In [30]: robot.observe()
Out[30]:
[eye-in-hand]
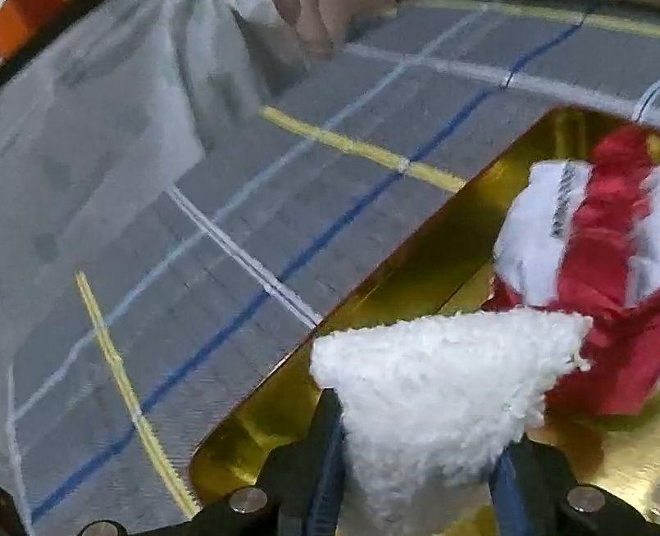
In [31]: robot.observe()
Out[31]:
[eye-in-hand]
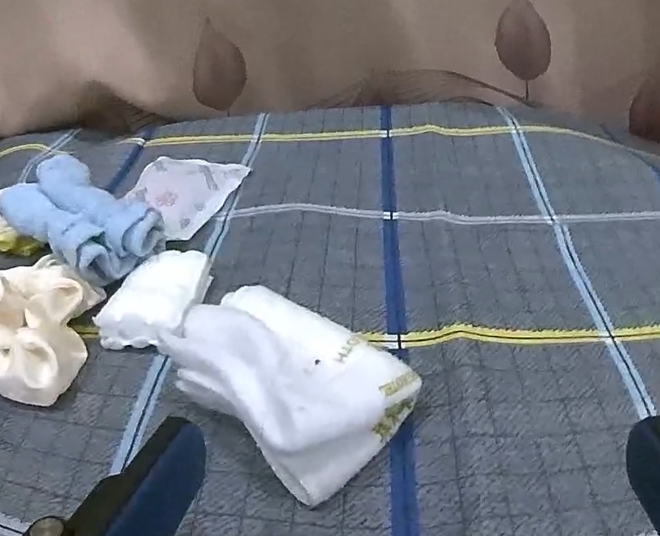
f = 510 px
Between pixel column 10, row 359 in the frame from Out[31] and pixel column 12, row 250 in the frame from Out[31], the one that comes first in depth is pixel column 10, row 359 in the frame from Out[31].
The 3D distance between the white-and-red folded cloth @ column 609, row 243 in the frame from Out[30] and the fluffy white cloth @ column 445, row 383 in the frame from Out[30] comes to 7.8 centimeters.
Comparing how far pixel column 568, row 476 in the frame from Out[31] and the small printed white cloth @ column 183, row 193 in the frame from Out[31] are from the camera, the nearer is pixel column 568, row 476 in the frame from Out[31].
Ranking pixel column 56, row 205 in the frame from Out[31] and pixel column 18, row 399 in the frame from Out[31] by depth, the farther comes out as pixel column 56, row 205 in the frame from Out[31].
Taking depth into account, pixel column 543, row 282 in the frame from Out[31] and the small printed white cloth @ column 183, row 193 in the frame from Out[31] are 22.7 centimeters apart.
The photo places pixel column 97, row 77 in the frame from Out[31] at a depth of 41.0 centimeters.
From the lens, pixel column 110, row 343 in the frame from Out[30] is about 32.4 centimeters away.
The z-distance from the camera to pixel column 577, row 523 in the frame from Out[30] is 6.7 centimeters.
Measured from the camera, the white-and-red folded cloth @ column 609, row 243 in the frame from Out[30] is 13.9 centimeters away.
